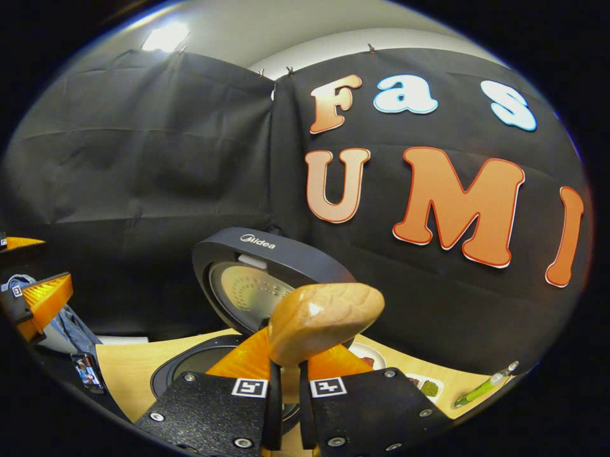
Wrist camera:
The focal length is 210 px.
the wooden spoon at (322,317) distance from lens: 7 cm
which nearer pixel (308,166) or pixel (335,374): pixel (335,374)
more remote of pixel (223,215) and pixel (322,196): pixel (223,215)
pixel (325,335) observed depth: 7 cm
